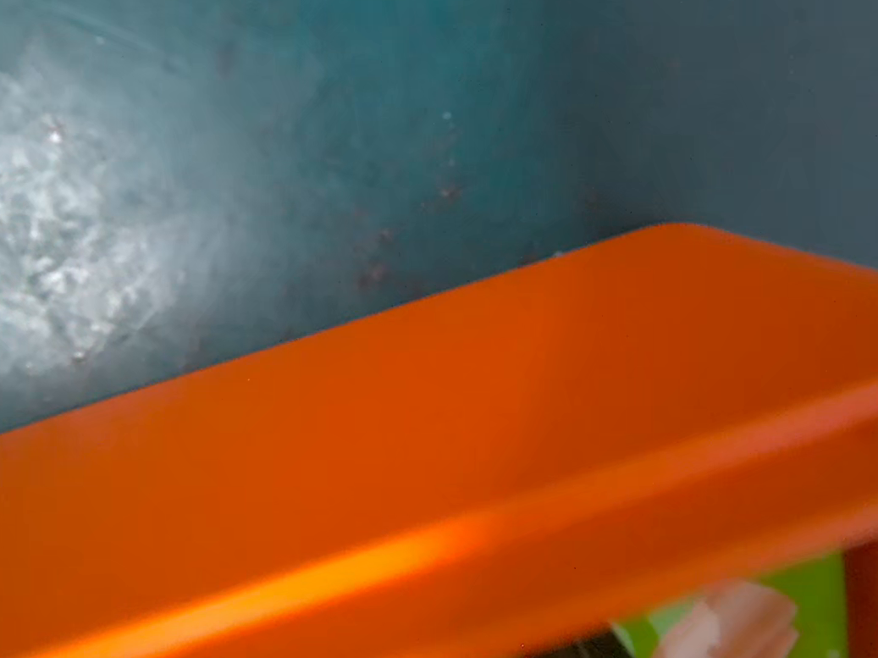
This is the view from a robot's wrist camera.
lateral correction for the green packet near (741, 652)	right
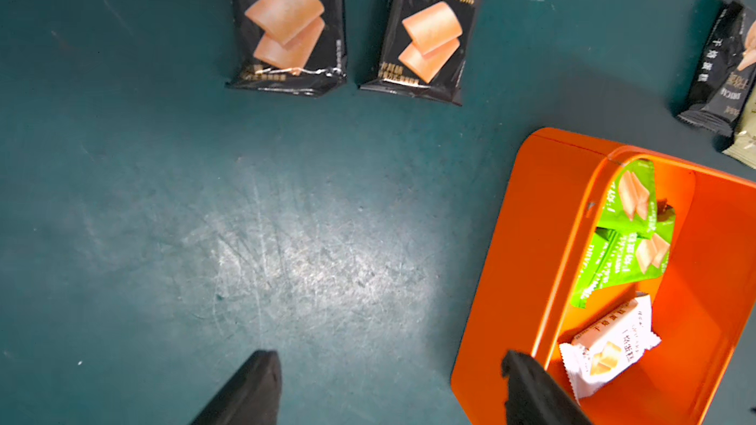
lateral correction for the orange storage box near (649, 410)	right
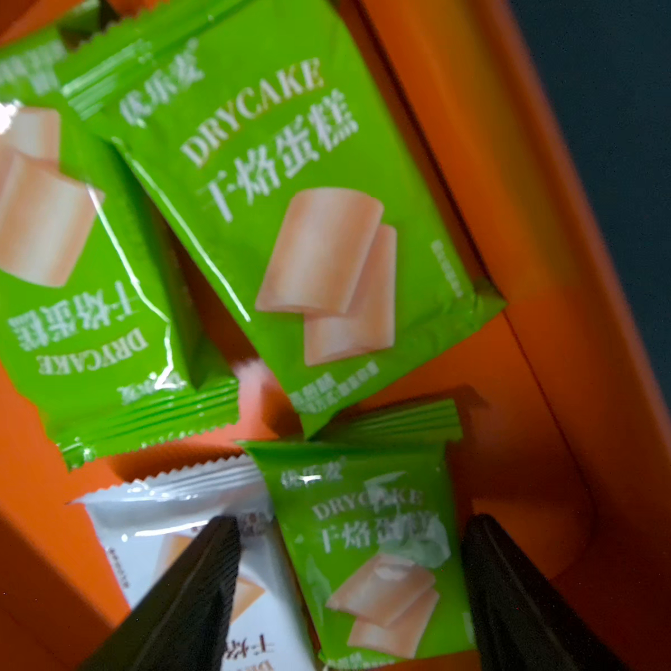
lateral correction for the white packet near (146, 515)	left
